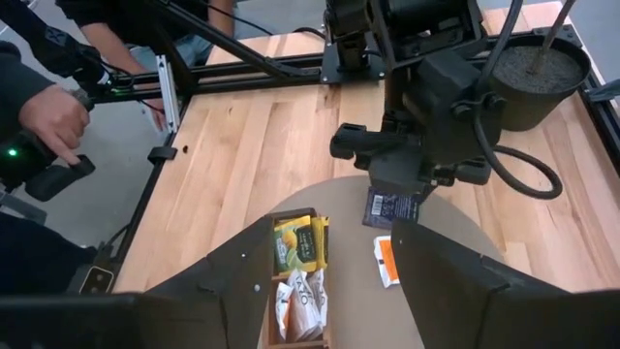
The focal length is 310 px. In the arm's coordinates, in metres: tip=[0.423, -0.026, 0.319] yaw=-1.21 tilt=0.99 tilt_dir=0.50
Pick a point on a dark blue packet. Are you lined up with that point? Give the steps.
Dark blue packet: pixel (388, 206)
Where the gripper would land, going straight down: (372, 348)
Error right in the image ≈ 0.045 m
Error up in the image ≈ 0.180 m
Image right, in the arm's axes = (cos(yaw), sin(yaw)) = (cos(-1.21), sin(-1.21)) = (0.353, -0.936)
Image up, in the arm's axes = (-sin(yaw), cos(yaw)) = (0.936, 0.353)
Move = error right × image right + error up × image up = 0.045 × (0.353, -0.936) + 0.180 × (0.936, 0.353) = (0.184, 0.021) m
New position = tip + move = (0.423, -0.026) + (0.184, 0.021) = (0.607, -0.005) m
Length of the move = √(0.184² + 0.021²) = 0.185 m
Lined up (within 0.02 m)? 0.185 ≥ 0.02, so no
